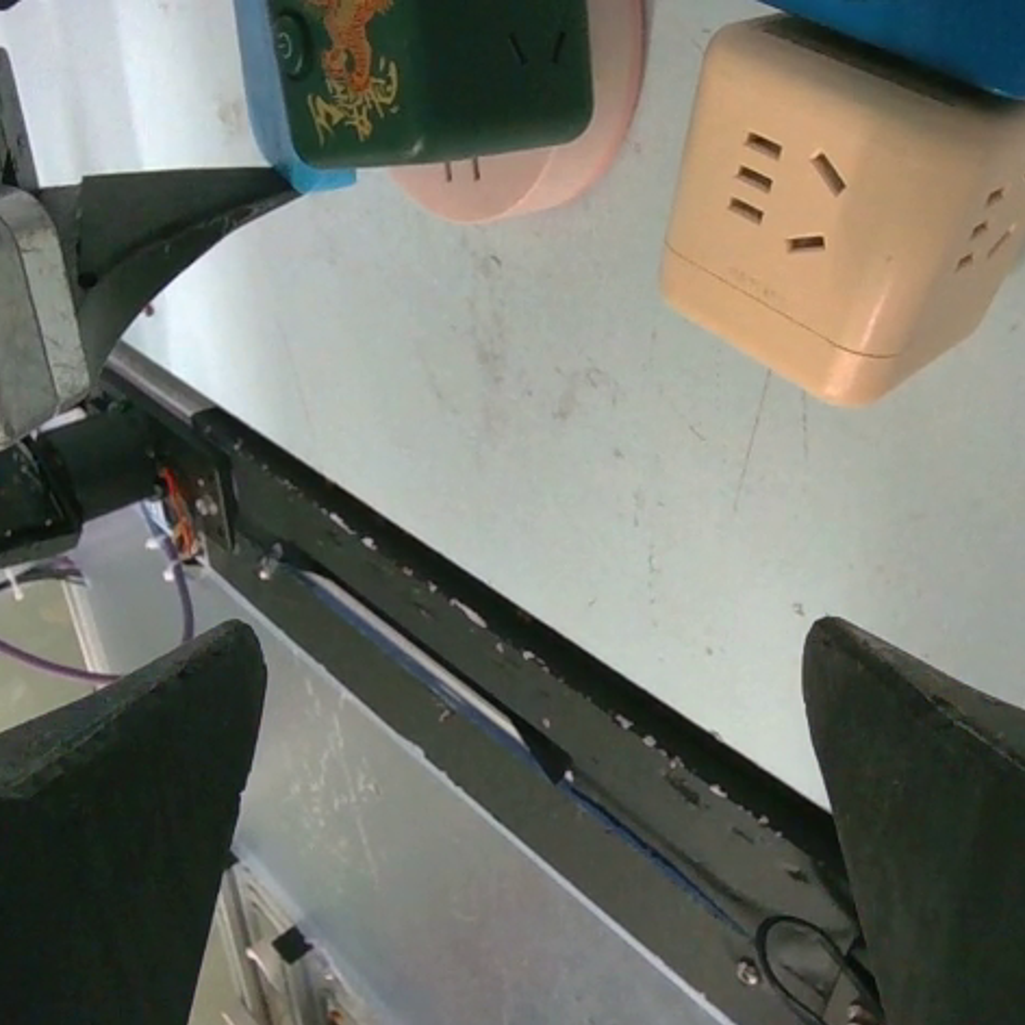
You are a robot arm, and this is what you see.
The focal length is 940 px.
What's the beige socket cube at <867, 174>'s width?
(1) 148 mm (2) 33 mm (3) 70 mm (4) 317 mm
3
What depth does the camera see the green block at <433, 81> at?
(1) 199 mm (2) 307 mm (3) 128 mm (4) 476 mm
1
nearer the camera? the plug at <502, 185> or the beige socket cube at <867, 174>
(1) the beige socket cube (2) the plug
1
